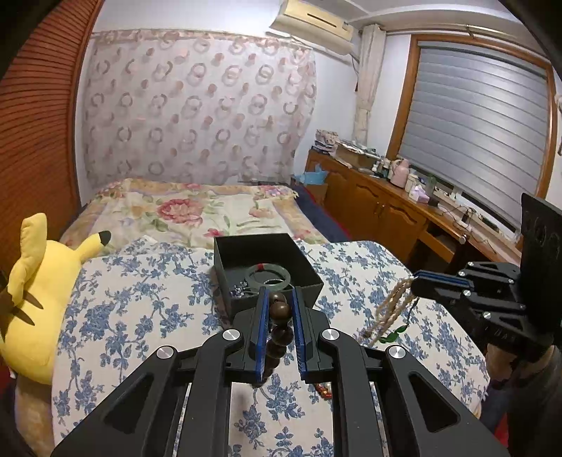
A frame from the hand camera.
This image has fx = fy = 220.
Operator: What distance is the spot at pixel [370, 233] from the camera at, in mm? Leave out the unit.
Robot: 1604
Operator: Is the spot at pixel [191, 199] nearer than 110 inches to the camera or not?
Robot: Yep
